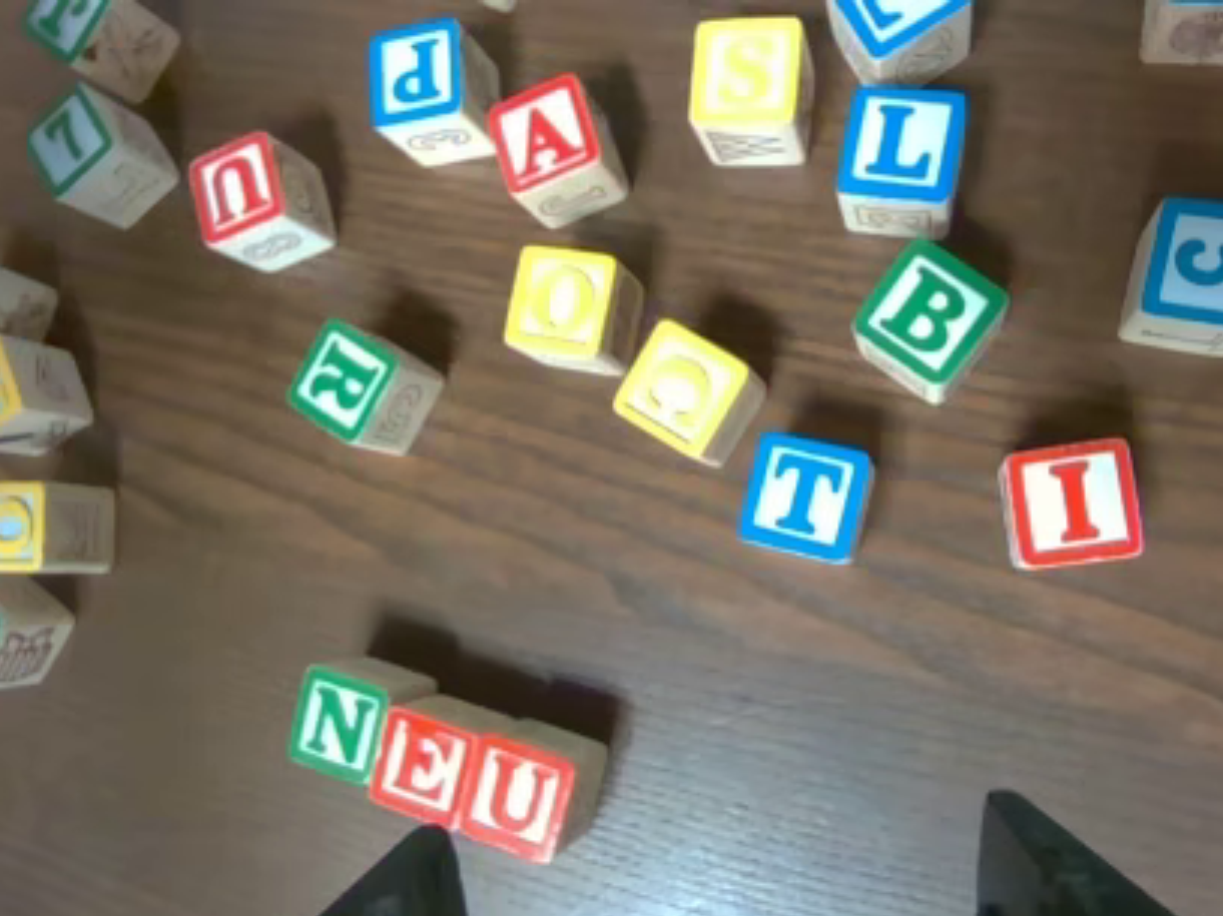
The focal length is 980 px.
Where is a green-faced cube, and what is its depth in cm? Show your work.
Pixel: (936, 304)
Endpoints: (890, 373), (966, 268)
Apparent span = sqrt((966 - 890)^2 + (373 - 268)^2) = 130 px
Real span: about 3.3 cm
Distance = focal length * real span / apparent span = 980 * 3.3 / 130 = 24.9 cm
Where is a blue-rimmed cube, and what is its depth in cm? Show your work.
Pixel: (1212, 256)
Endpoints: (1194, 353), (1220, 202)
Apparent span = sqrt((1220 - 1194)^2 + (353 - 202)^2) = 153 px
Real span: about 3.7 cm
Distance = focal length * real span / apparent span = 980 * 3.7 / 153 = 23.7 cm
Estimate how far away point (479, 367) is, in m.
0.32
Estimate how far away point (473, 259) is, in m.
0.32
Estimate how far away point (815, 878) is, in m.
0.28
